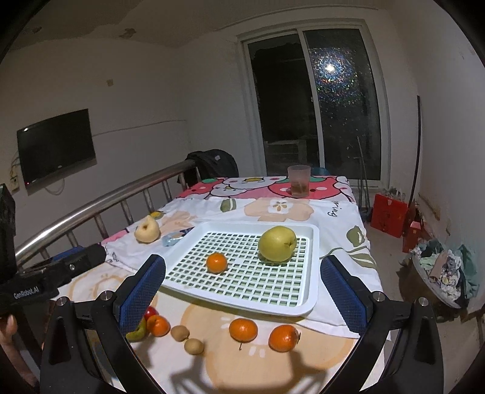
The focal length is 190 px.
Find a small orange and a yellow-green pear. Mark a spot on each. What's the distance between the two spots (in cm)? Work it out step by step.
Small orange: pixel (217, 262), depth ≈ 33.6 cm
Yellow-green pear: pixel (276, 243), depth ≈ 32.9 cm
Difference across the image ≈ 11.6 cm
Depth difference = 33.6 - 32.9 = 0.7 cm
Straight-line distance = √(difference across the image² + depth difference²) = √(11.6² + 0.7²) = 11.6 cm
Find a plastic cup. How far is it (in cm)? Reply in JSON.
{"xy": [299, 181], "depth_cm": 65.1}
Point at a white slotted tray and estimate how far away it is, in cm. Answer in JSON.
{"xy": [312, 242], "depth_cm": 36.2}
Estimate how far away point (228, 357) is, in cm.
18.6
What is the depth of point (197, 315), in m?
0.26
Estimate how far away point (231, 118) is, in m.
2.10
